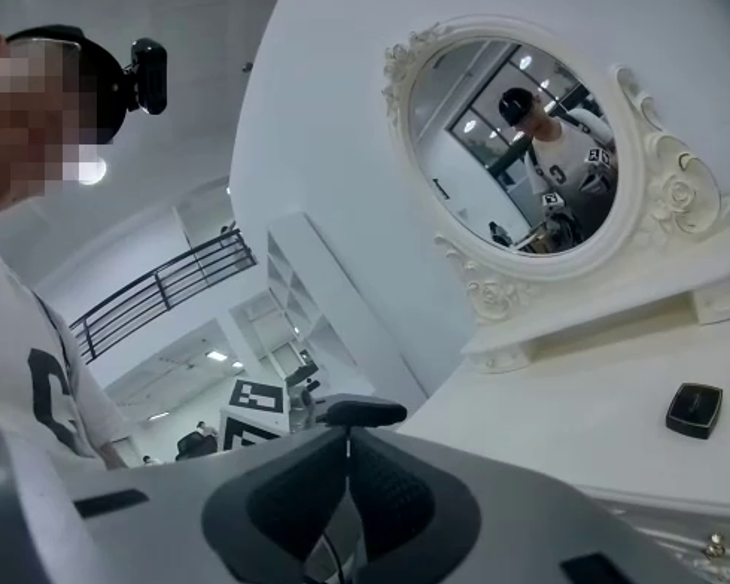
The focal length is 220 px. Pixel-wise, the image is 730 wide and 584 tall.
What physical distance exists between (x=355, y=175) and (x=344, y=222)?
0.269 metres

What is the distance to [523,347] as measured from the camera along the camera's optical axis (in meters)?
0.486

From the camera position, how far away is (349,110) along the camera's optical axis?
735 mm

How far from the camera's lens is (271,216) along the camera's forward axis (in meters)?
1.916

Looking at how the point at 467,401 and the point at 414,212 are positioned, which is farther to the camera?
the point at 414,212

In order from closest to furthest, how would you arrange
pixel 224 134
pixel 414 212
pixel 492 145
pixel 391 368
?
pixel 492 145, pixel 414 212, pixel 391 368, pixel 224 134

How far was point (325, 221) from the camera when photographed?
1.245 metres

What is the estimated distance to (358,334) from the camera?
121.7 centimetres

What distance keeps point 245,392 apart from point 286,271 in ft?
4.166

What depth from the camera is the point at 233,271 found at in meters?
3.214

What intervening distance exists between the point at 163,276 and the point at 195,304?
81.1cm

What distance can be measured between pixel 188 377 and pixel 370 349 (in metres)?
4.316

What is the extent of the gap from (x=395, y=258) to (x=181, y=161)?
13.547ft

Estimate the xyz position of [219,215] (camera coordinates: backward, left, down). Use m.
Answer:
(-3.625, 2.646, -1.474)

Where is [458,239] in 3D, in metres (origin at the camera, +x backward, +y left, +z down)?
(-0.619, -0.265, -0.153)

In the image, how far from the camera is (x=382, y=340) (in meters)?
1.248

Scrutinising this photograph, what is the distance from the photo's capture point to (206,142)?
284.6cm

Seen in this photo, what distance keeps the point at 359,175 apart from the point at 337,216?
30.6 cm

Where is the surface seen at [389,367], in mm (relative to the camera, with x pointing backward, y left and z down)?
(-1210, -141, 419)

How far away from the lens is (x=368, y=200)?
900mm

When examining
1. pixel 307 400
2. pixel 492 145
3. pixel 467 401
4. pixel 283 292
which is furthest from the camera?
pixel 283 292

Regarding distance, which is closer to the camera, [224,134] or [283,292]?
[283,292]
